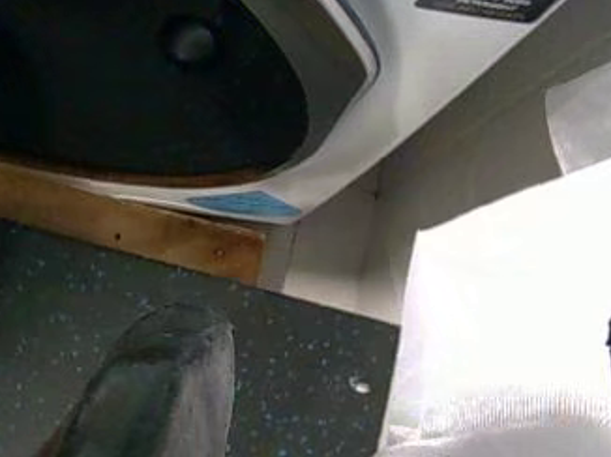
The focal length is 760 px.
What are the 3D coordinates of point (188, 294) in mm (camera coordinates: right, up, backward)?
(-101, -57, -653)

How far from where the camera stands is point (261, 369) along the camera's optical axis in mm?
649

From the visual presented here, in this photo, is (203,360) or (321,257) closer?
(203,360)

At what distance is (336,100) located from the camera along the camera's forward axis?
0.297 m

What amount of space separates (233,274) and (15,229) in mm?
196

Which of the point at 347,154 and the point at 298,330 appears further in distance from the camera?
the point at 298,330

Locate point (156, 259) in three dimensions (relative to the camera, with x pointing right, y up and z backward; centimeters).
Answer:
(-13.7, -2.9, -69.7)

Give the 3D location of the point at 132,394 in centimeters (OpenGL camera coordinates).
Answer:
(-1.6, -1.5, -7.0)

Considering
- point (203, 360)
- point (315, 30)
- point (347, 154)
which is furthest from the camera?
point (347, 154)

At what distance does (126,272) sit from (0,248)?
0.338ft

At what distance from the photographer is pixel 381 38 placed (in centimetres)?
28.8

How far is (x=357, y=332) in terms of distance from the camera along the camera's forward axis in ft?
2.208

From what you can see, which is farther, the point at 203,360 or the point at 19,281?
the point at 19,281

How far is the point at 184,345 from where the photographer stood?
0.079 m

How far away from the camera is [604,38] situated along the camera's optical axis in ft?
1.430

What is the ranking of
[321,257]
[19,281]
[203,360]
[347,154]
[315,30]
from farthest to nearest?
1. [321,257]
2. [19,281]
3. [347,154]
4. [315,30]
5. [203,360]

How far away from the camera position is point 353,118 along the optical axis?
37.9cm

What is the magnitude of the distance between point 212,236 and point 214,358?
0.633 m

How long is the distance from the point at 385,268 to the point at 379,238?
46 mm

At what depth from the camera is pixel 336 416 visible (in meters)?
0.658

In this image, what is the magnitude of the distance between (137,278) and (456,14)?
1.433 ft

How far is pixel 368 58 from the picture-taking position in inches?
10.14

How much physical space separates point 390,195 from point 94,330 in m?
0.329
